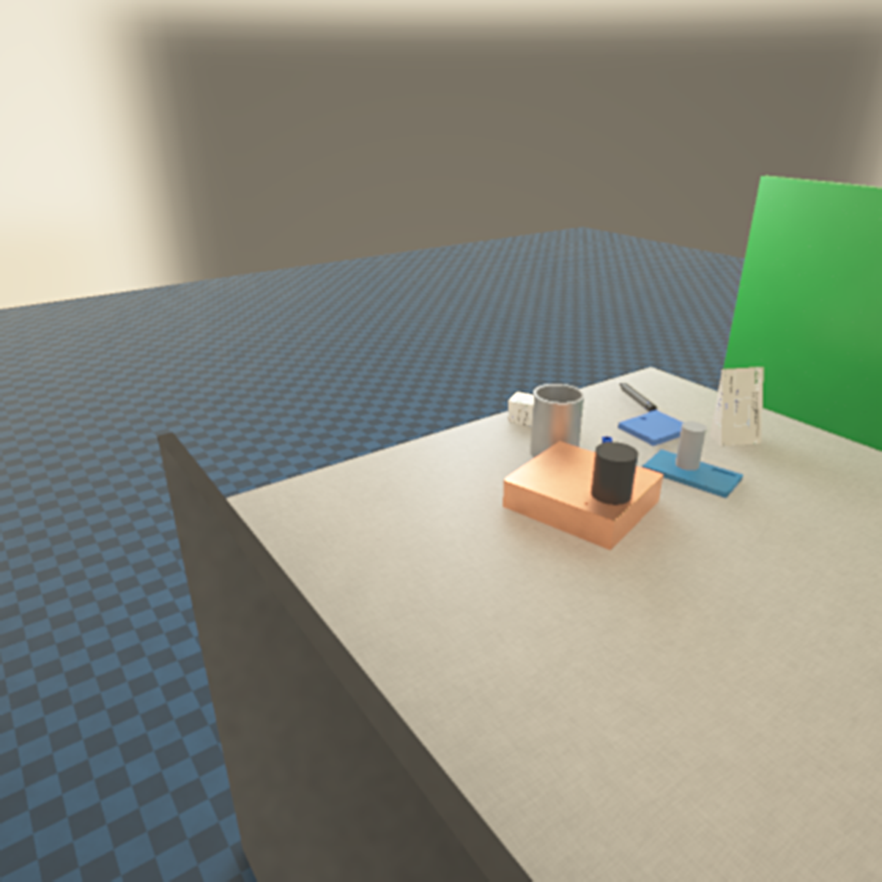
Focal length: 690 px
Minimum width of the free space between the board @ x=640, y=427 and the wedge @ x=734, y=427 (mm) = 27
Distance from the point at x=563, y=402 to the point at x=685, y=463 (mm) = 203
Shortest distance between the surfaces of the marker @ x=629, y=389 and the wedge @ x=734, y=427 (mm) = 108
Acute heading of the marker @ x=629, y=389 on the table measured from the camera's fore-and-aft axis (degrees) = 14
